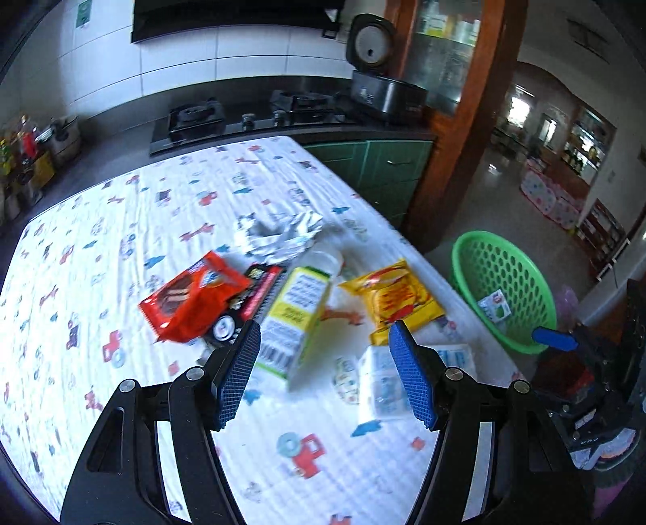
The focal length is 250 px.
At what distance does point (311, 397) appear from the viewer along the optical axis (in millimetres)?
197

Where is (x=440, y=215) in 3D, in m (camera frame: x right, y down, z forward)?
(0.629, -0.244, 1.242)

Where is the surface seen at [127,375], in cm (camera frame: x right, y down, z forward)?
(-19.7, 11.5, 17.0)

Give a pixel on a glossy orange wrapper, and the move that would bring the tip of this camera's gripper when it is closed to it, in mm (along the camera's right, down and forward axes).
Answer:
(194, 301), offset (-119, 2, 73)

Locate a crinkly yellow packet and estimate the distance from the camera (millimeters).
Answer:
(398, 299), 245 millimeters

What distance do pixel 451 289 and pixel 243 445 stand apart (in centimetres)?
30.3

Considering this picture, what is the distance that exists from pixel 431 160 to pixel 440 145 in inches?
3.76

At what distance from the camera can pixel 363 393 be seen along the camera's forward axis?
7.39 inches

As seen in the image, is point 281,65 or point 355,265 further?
point 281,65

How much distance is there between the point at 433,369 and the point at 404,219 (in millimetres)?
1354

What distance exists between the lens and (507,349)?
10.74 inches

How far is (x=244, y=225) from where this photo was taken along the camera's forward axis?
0.246 metres

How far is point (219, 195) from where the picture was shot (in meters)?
0.378

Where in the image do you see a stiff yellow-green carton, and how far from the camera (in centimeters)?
(293, 319), 19.0 centimeters

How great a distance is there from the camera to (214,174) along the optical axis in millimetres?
422

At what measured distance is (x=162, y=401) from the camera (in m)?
0.062

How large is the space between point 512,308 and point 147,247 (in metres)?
0.707

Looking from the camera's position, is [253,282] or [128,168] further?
[128,168]

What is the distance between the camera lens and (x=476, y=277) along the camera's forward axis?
506 mm
